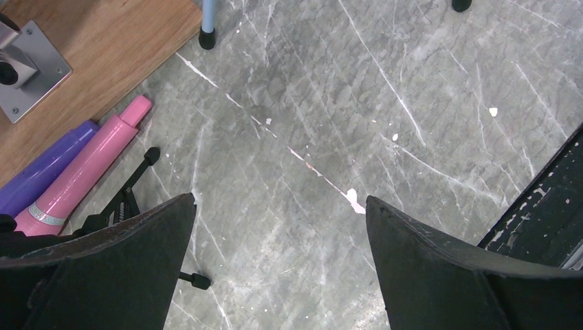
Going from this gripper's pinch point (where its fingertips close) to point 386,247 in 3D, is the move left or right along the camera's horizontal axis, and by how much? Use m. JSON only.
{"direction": "right", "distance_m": 0.044}

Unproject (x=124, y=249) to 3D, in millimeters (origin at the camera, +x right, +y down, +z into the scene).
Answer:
(-49, 24, 88)

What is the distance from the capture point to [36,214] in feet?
1.06

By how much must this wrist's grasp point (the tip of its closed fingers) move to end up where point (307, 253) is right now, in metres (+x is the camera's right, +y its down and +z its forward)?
(0.024, 0.076, 0.171)

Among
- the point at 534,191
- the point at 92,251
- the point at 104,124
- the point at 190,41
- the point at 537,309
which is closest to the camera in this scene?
the point at 537,309

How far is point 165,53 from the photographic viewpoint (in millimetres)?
363

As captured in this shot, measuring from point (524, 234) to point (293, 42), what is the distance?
323 millimetres

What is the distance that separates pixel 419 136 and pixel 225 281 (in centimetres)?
26.5

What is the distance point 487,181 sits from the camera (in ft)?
1.01

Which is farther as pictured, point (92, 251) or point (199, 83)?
point (199, 83)

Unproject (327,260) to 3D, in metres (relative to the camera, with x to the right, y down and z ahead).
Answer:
(0.039, 0.100, 0.317)

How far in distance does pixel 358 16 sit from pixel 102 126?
12.75 inches

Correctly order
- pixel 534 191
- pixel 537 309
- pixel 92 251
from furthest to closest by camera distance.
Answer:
pixel 534 191 > pixel 92 251 > pixel 537 309

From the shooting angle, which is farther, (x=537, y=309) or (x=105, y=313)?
(x=105, y=313)

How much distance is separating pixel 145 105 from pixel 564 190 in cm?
46.1

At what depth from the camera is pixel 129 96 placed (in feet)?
1.21

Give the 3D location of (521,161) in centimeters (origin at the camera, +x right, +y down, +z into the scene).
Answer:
(24.0, -0.5, 30.5)

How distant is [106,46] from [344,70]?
0.973 ft

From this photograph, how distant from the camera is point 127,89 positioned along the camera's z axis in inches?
14.32

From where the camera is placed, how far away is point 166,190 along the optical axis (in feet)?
1.15

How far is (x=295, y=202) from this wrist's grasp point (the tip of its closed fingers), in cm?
18.1

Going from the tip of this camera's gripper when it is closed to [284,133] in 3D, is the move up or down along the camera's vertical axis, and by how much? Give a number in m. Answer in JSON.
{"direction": "up", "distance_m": 0.056}

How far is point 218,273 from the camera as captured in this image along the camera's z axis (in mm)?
329

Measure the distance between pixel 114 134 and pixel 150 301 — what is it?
0.949 ft

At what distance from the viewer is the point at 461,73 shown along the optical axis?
32.4 cm

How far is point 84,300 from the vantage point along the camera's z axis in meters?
0.07
